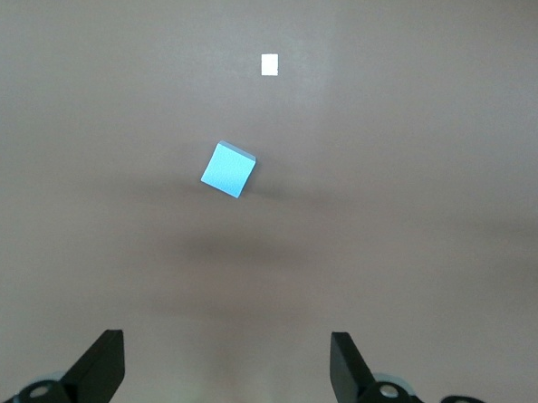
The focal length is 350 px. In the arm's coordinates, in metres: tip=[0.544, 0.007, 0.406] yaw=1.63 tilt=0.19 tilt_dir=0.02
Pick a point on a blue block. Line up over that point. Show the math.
Blue block: pixel (231, 165)
Going straight down, the gripper lands at: (245, 179)
Error right in the image ~ -0.020 m
Error up in the image ~ 0.021 m
Image right, in the arm's axes = (cos(yaw), sin(yaw)) = (cos(1.63), sin(1.63)) = (-0.059, 0.998)
Image up, in the arm's axes = (-sin(yaw), cos(yaw)) = (-0.998, -0.059)
Move = error right * image right + error up * image up = -0.020 * (-0.059, 0.998) + 0.021 * (-0.998, -0.059) = (-0.020, -0.021) m
Goal = tip + move = (0.544, 0.007) + (-0.020, -0.021) = (0.524, -0.014) m
Length of the move = sqrt((-0.020)**2 + (-0.021)**2) = 0.029 m
Lined up before the move (within 0.02 m)? 0.029 >= 0.02, so no
